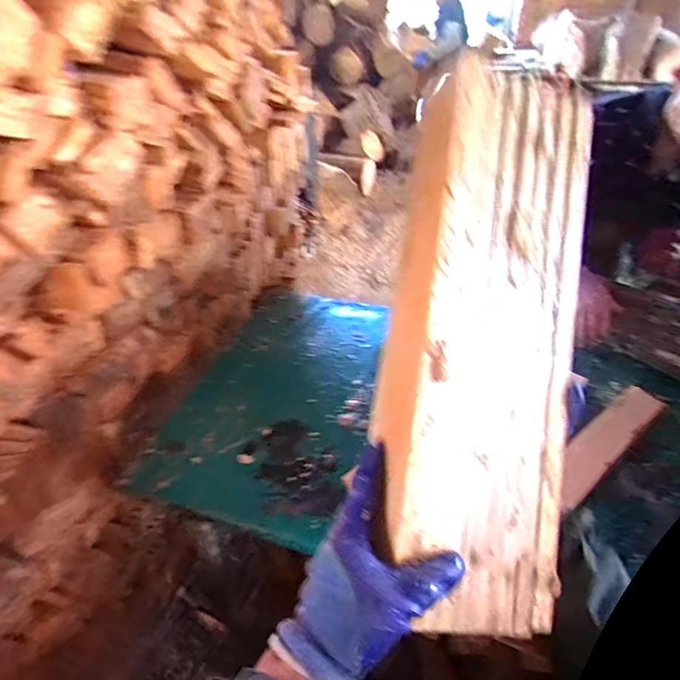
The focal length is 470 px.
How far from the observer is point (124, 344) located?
36.62 inches

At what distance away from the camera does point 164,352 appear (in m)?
1.057

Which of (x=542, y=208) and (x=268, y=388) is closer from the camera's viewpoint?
(x=542, y=208)

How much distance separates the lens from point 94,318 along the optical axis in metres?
0.849

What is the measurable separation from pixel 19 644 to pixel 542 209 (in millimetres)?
1103

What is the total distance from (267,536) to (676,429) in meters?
0.774

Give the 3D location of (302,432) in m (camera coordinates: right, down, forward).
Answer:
(-0.072, 0.179, 0.908)

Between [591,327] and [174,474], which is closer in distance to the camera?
[174,474]

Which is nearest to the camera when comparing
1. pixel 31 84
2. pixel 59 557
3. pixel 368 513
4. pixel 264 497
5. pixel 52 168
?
pixel 368 513

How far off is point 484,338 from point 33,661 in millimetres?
1024

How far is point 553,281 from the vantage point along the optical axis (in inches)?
17.06

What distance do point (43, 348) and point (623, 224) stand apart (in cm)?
133.0

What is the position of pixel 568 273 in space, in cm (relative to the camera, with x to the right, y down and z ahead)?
(21.3, -6.2, 44.0)

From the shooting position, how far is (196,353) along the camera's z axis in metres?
1.156

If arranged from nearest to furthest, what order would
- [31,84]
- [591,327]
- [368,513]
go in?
[368,513] < [31,84] < [591,327]

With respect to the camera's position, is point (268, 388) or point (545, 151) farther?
point (268, 388)

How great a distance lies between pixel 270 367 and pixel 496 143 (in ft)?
2.417

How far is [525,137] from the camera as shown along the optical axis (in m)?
0.474

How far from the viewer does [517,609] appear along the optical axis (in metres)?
0.372

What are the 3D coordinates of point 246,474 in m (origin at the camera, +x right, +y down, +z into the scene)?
(-0.164, 0.236, 0.829)

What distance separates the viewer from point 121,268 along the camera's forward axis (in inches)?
32.53

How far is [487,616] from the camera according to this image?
0.360 metres

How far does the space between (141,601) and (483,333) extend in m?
1.152
